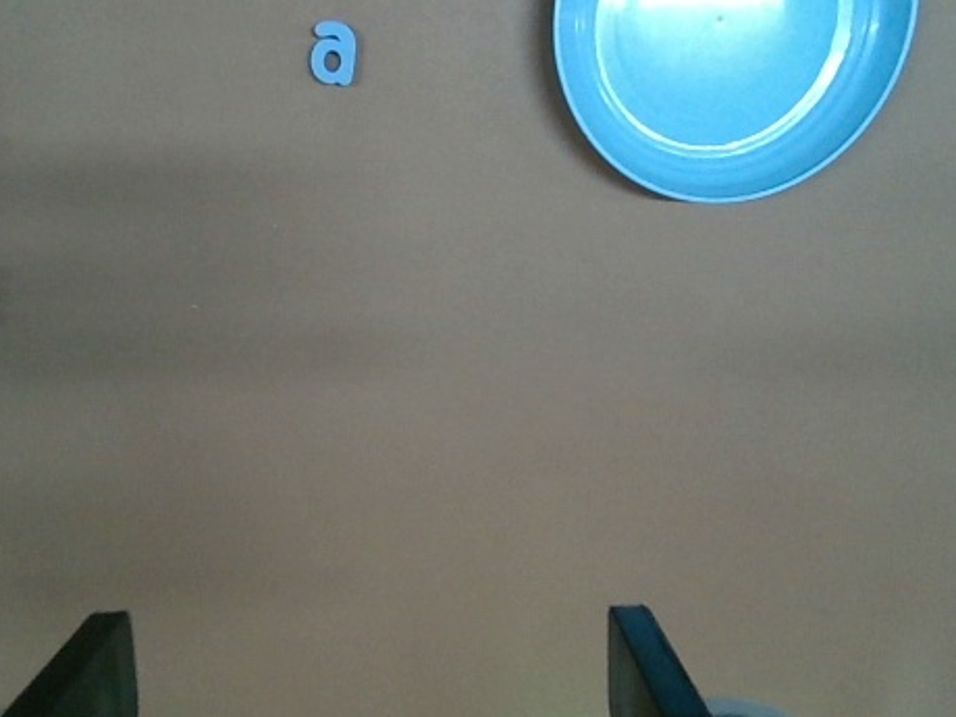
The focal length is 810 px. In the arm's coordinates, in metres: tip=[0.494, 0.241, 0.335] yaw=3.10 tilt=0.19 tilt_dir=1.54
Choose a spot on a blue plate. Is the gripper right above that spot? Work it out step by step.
Blue plate: at (736, 9)
Where the gripper would land: (400, 257)
Error right in the picture ≈ 0.189 m
Error up in the picture ≈ 0.139 m
Picture right, in the arm's axes = (cos(yaw), sin(yaw)) = (cos(3.10), sin(3.10)) = (-0.999, 0.042)
Picture up, in the arm's axes = (-sin(yaw), cos(yaw)) = (-0.042, -0.999)
Move = error right × picture right + error up × picture up = 0.189 × (-0.999, 0.042) + 0.139 × (-0.042, -0.999) = (-0.195, -0.131) m
New position = tip + move = (0.494, 0.241) + (-0.195, -0.131) = (0.299, 0.110) m
Distance to move = √((-0.195)² + (-0.131)²) = 0.235 m
Lined up (within 0.02 m)? 0.235 ≥ 0.02, so no
